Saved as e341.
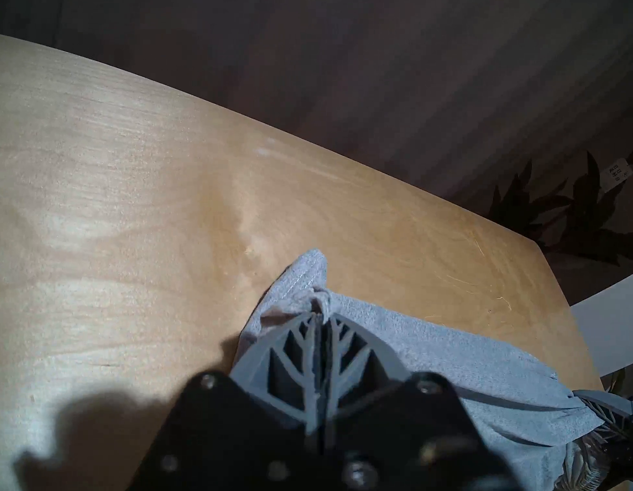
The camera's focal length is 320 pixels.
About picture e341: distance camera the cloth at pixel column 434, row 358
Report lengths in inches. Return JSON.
{"value_in": 10.3}

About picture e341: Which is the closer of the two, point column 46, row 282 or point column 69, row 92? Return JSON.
{"value": "point column 46, row 282"}

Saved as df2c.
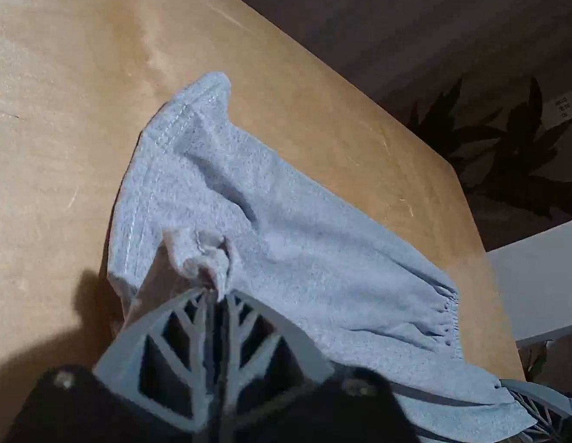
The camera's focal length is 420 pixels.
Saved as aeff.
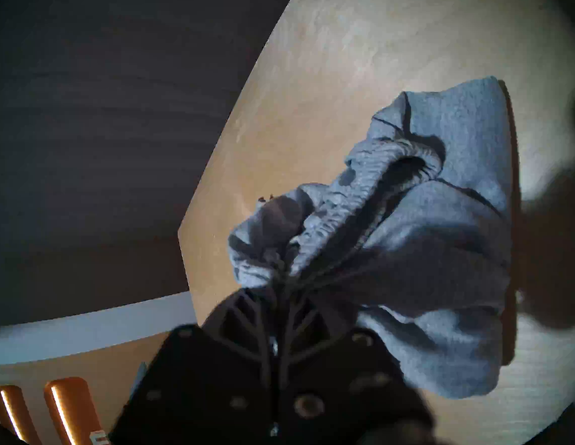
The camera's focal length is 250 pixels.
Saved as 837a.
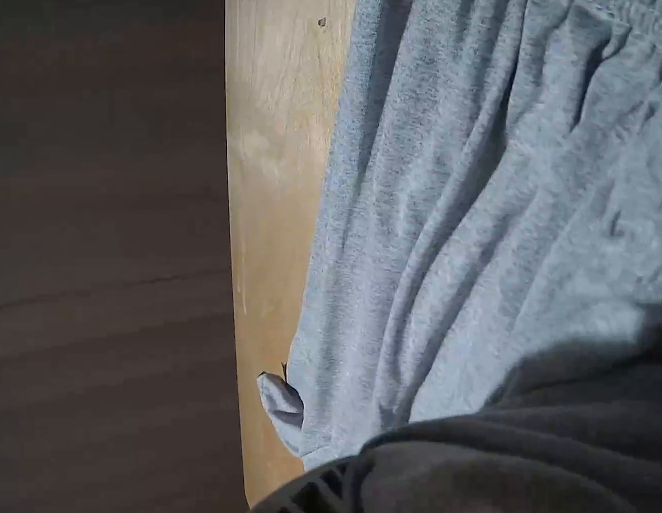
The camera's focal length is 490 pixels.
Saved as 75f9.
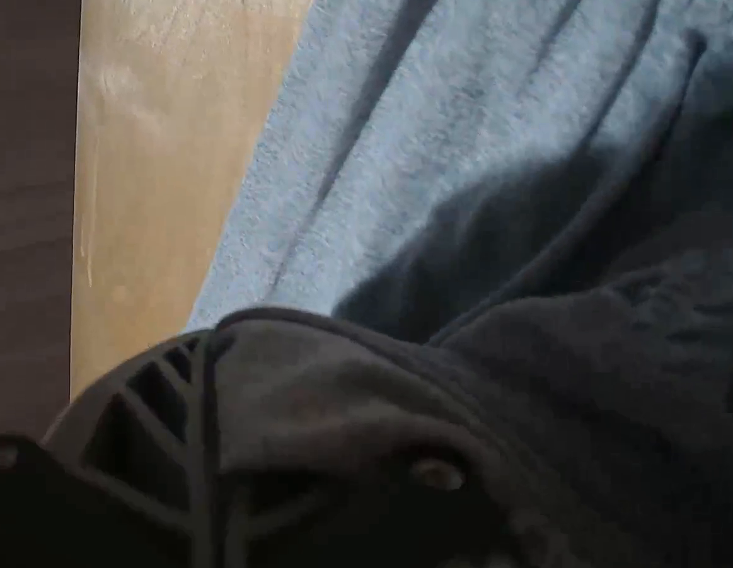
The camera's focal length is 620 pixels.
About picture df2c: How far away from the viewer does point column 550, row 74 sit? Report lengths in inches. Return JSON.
{"value_in": 51.3}

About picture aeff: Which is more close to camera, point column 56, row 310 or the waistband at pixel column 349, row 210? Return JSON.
{"value": "waistband at pixel column 349, row 210"}

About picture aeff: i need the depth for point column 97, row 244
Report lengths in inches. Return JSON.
{"value_in": 67.2}

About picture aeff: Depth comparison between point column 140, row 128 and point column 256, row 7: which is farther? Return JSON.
{"value": "point column 140, row 128"}

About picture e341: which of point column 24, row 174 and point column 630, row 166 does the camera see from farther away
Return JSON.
{"value": "point column 630, row 166"}

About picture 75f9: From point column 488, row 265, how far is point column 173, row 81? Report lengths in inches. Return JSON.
{"value_in": 7.5}

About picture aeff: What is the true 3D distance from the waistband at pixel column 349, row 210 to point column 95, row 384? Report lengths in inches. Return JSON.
{"value_in": 85.8}

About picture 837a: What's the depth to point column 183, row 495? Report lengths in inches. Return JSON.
{"value_in": 65.9}

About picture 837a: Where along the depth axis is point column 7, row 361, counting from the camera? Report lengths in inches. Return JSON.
{"value_in": 43.0}

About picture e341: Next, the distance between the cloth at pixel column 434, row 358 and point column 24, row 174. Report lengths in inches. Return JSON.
{"value_in": 12.8}

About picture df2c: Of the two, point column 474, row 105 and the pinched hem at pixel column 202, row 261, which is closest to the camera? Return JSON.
{"value": "pinched hem at pixel column 202, row 261"}

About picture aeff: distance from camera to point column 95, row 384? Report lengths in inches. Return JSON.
{"value_in": 54.3}

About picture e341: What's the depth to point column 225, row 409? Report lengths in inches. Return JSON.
{"value_in": 2.8}

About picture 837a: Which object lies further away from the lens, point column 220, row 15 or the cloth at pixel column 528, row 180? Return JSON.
{"value": "point column 220, row 15"}

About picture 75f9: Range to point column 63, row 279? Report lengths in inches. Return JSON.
{"value_in": 48.7}

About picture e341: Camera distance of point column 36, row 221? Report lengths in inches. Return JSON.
{"value_in": 6.2}

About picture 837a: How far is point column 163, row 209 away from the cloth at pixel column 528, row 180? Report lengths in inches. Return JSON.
{"value_in": 40.3}

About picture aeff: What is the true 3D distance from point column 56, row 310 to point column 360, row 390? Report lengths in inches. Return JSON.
{"value_in": 76.4}

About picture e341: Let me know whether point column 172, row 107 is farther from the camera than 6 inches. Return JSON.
{"value": true}

